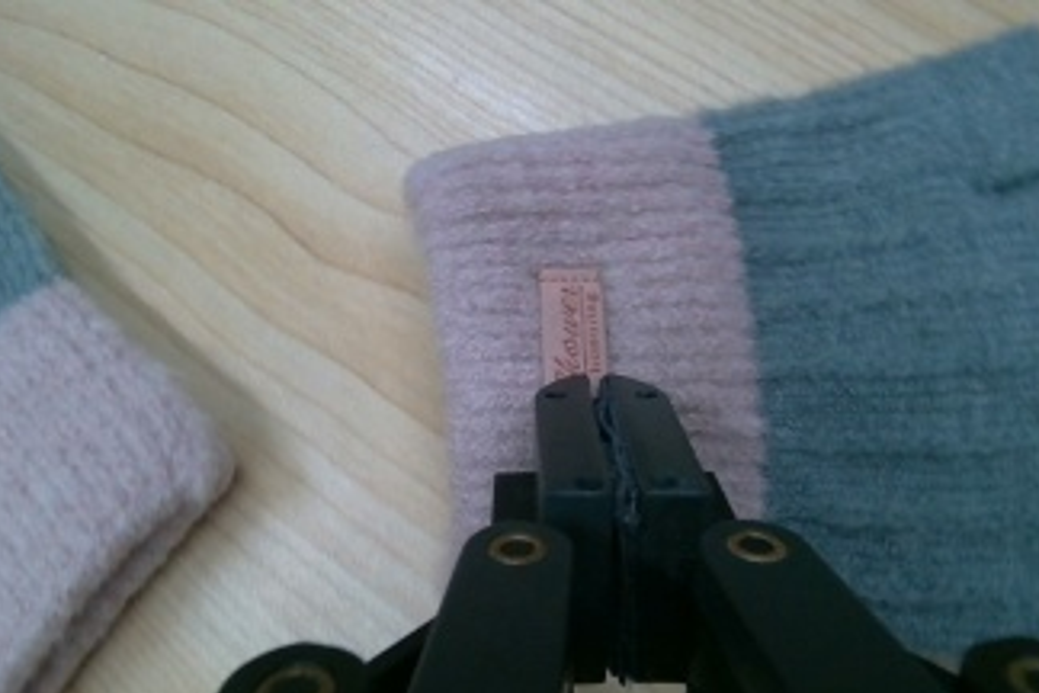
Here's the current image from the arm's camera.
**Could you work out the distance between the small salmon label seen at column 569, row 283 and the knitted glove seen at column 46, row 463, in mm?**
My estimate is 91 mm.

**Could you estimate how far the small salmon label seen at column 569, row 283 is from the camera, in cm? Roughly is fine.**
It's about 11 cm away.

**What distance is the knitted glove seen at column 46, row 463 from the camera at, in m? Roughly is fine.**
I'd estimate 0.11 m.

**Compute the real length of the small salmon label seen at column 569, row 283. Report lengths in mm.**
Maybe 16 mm.

